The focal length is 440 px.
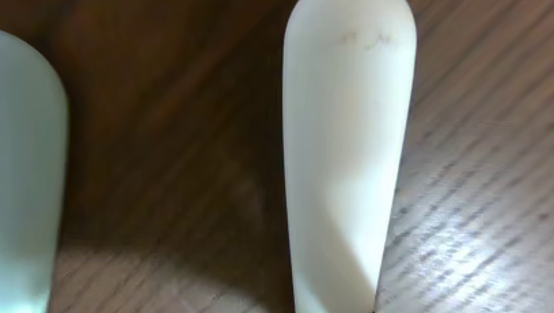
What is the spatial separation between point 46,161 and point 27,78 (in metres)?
0.015

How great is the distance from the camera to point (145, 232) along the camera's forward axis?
9.3 centimetres

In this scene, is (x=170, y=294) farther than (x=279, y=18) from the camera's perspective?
Yes

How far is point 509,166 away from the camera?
0.086 m

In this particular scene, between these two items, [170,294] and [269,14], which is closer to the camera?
[269,14]

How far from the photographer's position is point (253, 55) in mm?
80

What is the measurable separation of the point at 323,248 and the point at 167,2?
0.051m

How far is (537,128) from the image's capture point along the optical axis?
0.083m

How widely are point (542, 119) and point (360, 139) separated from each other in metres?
0.039

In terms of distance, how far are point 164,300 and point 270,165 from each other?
4.0cm

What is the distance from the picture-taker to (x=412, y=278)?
95mm

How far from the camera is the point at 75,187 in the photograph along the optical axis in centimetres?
9.0

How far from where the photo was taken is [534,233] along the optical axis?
9.0 centimetres

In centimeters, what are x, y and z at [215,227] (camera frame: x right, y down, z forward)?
(-1.2, 1.5, 9.2)

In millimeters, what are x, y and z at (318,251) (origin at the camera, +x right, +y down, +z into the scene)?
(8, 18, 83)

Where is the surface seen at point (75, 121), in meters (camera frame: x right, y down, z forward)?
(-0.036, -0.006, 0.085)

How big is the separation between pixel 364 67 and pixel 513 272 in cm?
6.1

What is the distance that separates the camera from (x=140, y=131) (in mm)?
85

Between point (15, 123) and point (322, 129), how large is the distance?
0.178 ft

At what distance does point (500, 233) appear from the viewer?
0.091 meters
